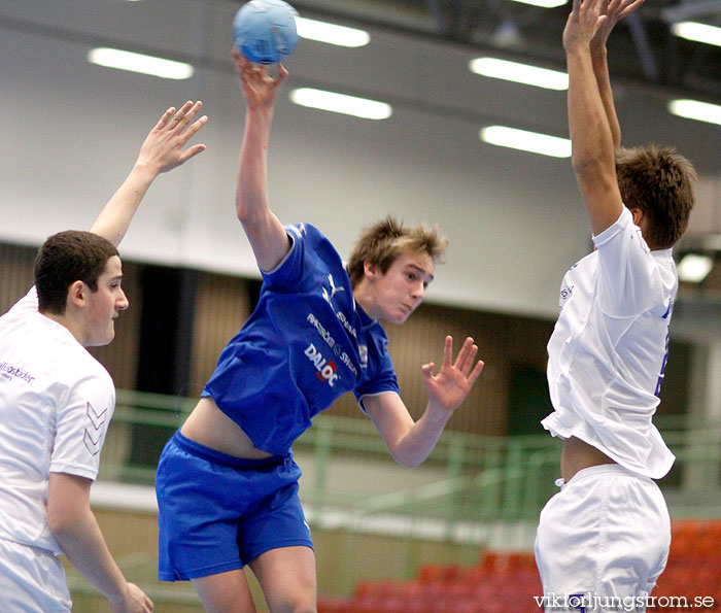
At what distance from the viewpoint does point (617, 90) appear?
16.9 m

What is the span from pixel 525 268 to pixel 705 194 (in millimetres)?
3060

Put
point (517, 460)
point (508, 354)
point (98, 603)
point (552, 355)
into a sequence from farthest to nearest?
point (508, 354)
point (517, 460)
point (98, 603)
point (552, 355)

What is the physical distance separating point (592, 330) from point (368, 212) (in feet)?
43.3

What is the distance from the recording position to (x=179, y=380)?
14914 mm

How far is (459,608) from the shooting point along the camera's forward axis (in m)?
11.1

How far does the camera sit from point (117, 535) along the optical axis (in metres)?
13.0

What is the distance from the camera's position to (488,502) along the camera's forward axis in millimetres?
13758

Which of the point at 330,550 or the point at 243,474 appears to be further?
the point at 330,550

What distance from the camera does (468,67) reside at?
55.4 ft

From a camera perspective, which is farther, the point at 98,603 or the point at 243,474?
the point at 98,603

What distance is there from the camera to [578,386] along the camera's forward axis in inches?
129

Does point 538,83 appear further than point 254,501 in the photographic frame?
Yes

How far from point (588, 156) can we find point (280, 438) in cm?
152

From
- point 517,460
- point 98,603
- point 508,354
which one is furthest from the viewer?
point 508,354

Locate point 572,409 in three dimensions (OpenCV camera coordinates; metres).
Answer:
(0.66, 0.32, 3.29)

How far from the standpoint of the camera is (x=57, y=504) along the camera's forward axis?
3.09m

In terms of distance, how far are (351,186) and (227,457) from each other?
12.7 meters

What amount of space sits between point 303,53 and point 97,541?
13.6m

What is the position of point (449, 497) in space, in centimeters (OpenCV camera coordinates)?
(115, 246, 1361)

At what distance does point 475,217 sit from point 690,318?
3699 mm

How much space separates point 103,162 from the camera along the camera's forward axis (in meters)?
14.7

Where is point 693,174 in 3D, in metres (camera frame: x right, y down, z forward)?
(1.08, -0.43, 3.41)
